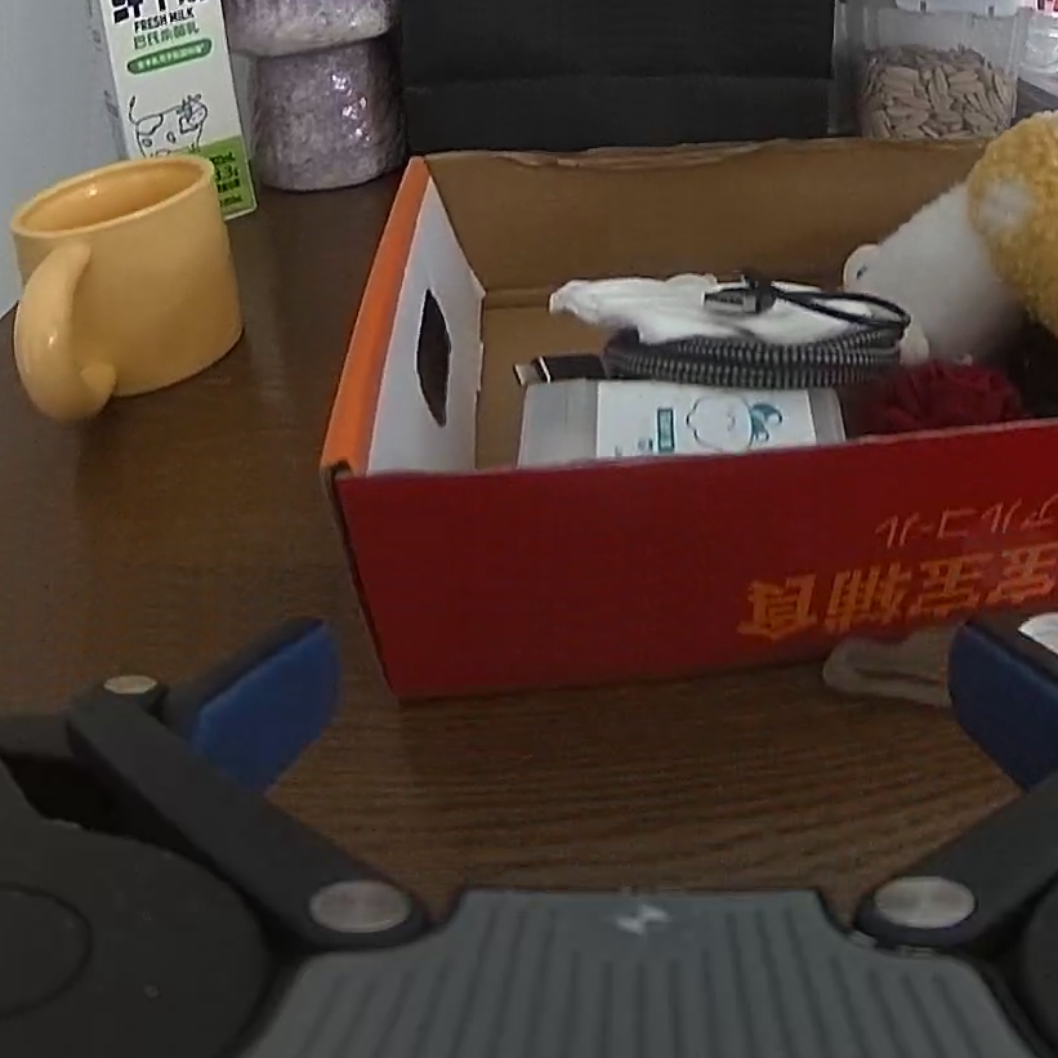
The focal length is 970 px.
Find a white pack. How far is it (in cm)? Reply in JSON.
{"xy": [678, 419], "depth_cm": 24.5}
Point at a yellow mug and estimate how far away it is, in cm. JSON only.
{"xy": [130, 284], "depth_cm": 33.9}
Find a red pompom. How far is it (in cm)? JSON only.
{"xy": [936, 393], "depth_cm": 28.6}
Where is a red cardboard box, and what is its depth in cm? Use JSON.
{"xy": [910, 561], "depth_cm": 21.9}
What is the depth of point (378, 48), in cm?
55.5
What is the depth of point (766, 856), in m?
0.189
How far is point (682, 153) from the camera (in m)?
0.395
